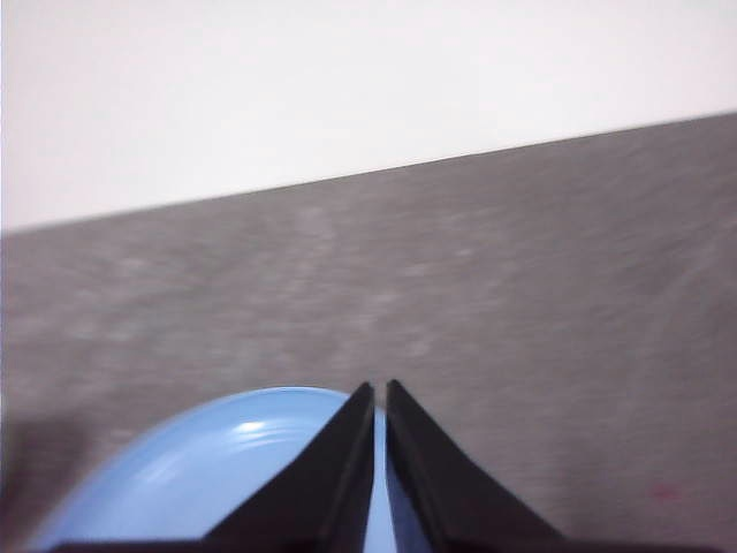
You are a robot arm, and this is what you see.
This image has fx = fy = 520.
[request] what's the in-plane offset to the blue plate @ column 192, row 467 from the tool tip's line
A. 11 cm to the left, 15 cm down B. 11 cm to the left, 15 cm up C. 11 cm to the right, 15 cm up D. 11 cm to the right, 15 cm down
[reply] A. 11 cm to the left, 15 cm down
[request] Let me know the depth of the blue plate.
A. 22 cm B. 31 cm
[reply] B. 31 cm
